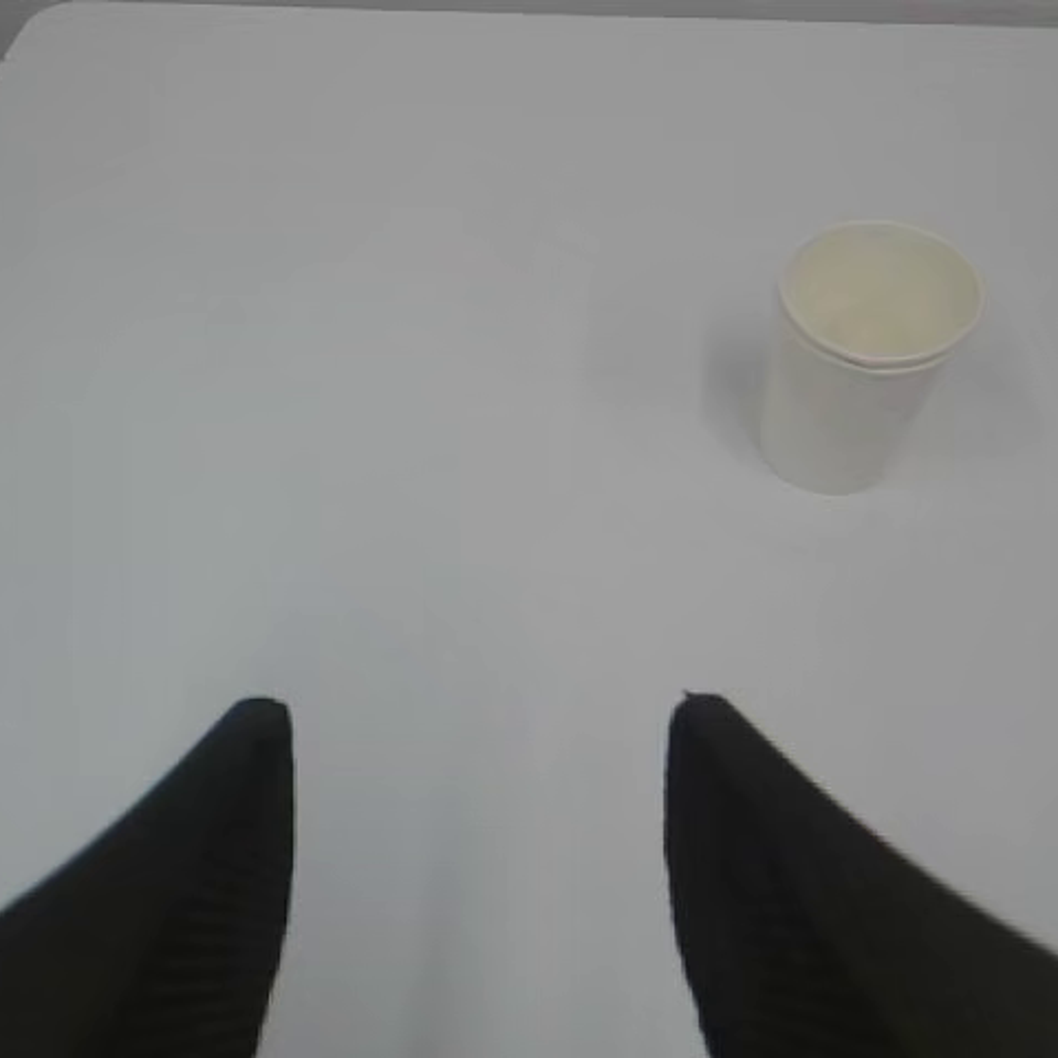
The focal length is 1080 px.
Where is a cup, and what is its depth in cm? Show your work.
Position in the image: (880, 296)
Edges: (774, 467), (920, 231)
Span in the image = sqrt((920 - 774)^2 + (467 - 231)^2) = 278 px
Actual span ≈ 10.3 cm
Depth = focal length * actual span / span in the image = 1080 * 10.3 / 278 = 40.0 cm
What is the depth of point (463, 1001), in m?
0.33
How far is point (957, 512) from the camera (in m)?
0.43
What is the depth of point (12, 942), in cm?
7.5
